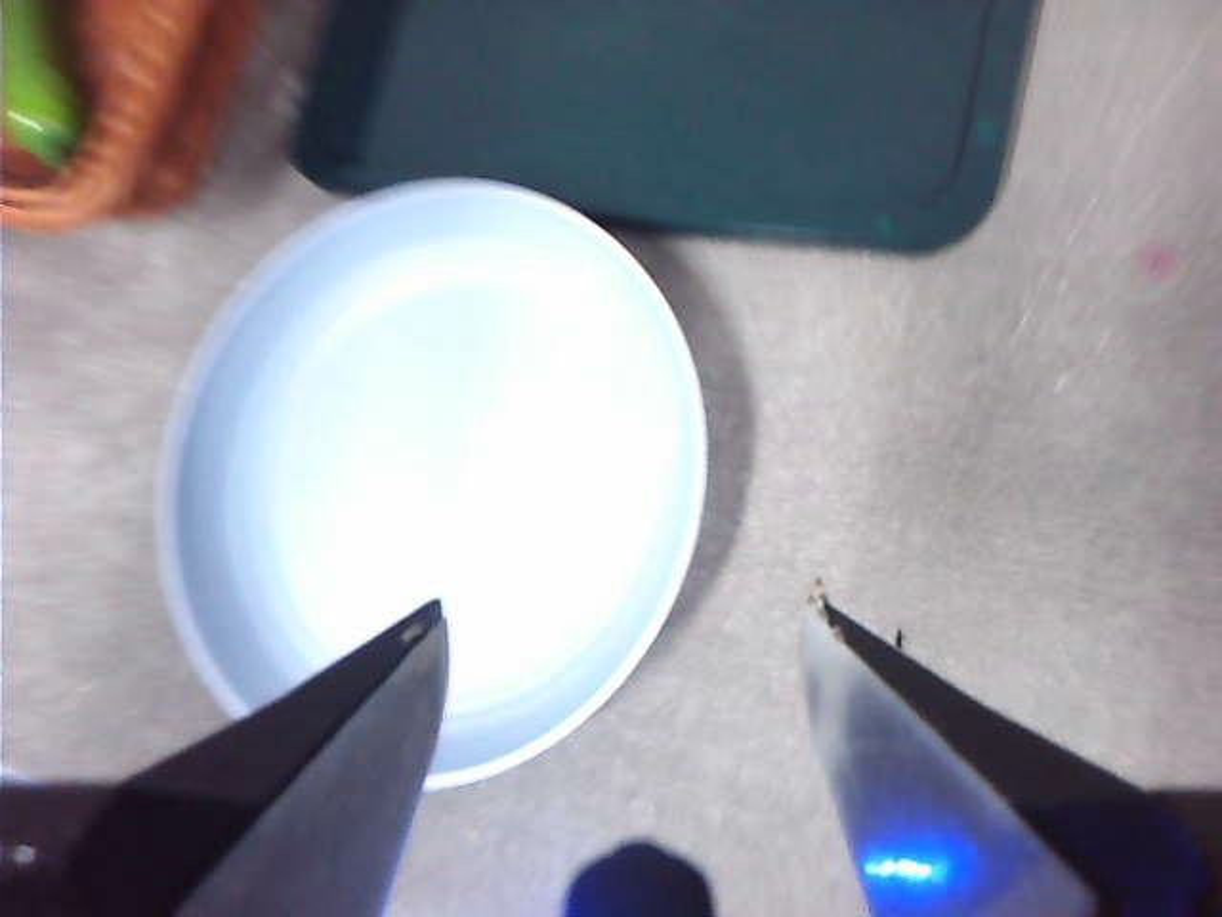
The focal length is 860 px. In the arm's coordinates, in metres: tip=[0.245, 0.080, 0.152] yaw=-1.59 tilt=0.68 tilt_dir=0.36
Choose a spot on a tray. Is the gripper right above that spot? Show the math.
Tray: pixel (671, 106)
Spot straight below the gripper: (753, 652)
Error right in the image ≈ -0.023 m
Error up in the image ≈ 0.187 m
Image right, in the arm's axes = (cos(yaw), sin(yaw)) = (cos(-1.59), sin(-1.59)) = (-0.019, -1.000)
Image up, in the arm's axes = (-sin(yaw), cos(yaw)) = (1.000, -0.019)
Move = error right · image right + error up · image up = -0.023 · (-0.019, -1.000) + 0.187 · (1.000, -0.019) = (0.187, 0.019) m
Target = tip + move = (0.245, 0.080) + (0.187, 0.019) = (0.432, 0.099) m
Length of the move = √(0.187² + 0.019²) = 0.188 m
Lined up (within 0.02 m)? 0.188 ≥ 0.02, so no
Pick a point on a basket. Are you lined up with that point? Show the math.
Basket: pixel (134, 98)
Spot straight below the gripper: (753, 652)
Error right in the image ≈ -0.194 m
Error up in the image ≈ 0.180 m
Image right, in the arm's axes = (cos(yaw), sin(yaw)) = (cos(-1.59), sin(-1.59)) = (-0.019, -1.000)
Image up, in the arm's axes = (-sin(yaw), cos(yaw)) = (1.000, -0.019)
Move = error right · image right + error up · image up = -0.194 · (-0.019, -1.000) + 0.180 · (1.000, -0.019) = (0.184, 0.191) m
Target = tip + move = (0.245, 0.080) + (0.184, 0.191) = (0.429, 0.271) m
Length of the move = √(0.184² + 0.191²) = 0.265 m
Lined up (within 0.02 m)? 0.265 ≥ 0.02, so no
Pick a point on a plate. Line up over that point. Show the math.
Plate: pixel (430, 459)
Spot straight below the gripper: (753, 652)
Error right in the image ≈ -0.114 m
Error up in the image ≈ 0.068 m
Image right, in the arm's axes = (cos(yaw), sin(yaw)) = (cos(-1.59), sin(-1.59)) = (-0.019, -1.000)
Image up, in the arm's axes = (-sin(yaw), cos(yaw)) = (1.000, -0.019)
Move = error right · image right + error up · image up = -0.114 · (-0.019, -1.000) + 0.068 · (1.000, -0.019) = (0.070, 0.113) m
Target = tip + move = (0.245, 0.080) + (0.070, 0.113) = (0.315, 0.193) m
Length of the move = √(0.070² + 0.113²) = 0.133 m
Lined up already (within 0.02 m)? 0.133 ≥ 0.02, so no
